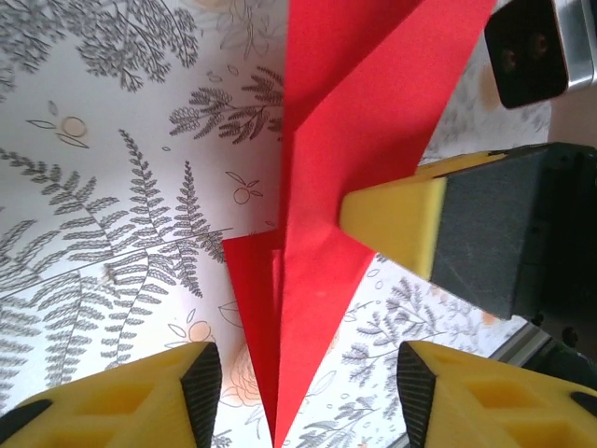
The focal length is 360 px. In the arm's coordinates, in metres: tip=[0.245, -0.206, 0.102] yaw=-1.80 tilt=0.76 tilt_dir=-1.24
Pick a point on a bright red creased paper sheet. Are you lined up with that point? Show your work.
Bright red creased paper sheet: at (374, 67)
Going straight down, the gripper lands at: (183, 290)
Error right in the image ≈ 0.046 m
Error up in the image ≈ 0.086 m
Image right, in the arm's axes = (cos(yaw), sin(yaw)) = (cos(-1.80), sin(-1.80)) = (-0.227, -0.974)
Image up, in the arm's axes = (-sin(yaw), cos(yaw)) = (0.974, -0.227)
Move = error right × image right + error up × image up = 0.046 × (-0.227, -0.974) + 0.086 × (0.974, -0.227) = (0.073, -0.064) m
Goal = tip + move = (0.245, -0.206) + (0.073, -0.064) = (0.318, -0.270) m
Distance to move = √(0.073² + (-0.064)²) = 0.097 m
Lined up (within 0.02 m)? 0.097 ≥ 0.02, so no
